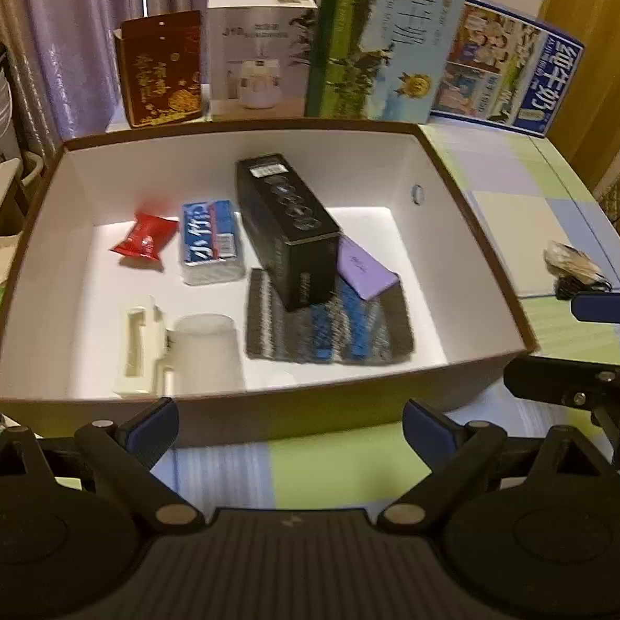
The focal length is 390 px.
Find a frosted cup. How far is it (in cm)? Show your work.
Pixel: (207, 353)
Edge pixels: (167, 360), (240, 350)
Apparent span = sqrt((240 - 167)^2 + (360 - 350)^2) = 74 px
True span ≈ 6.0 cm
Depth = focal length * true span / apparent span = 390 * 6.0 / 74 = 31.6 cm
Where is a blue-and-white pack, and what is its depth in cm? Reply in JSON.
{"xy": [210, 238], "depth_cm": 35.1}
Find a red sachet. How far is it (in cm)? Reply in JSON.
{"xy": [145, 236], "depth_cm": 35.3}
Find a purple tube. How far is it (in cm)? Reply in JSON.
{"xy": [364, 270], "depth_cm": 35.0}
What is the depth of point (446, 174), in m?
0.306
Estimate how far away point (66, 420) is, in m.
0.196
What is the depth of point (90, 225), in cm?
37.4
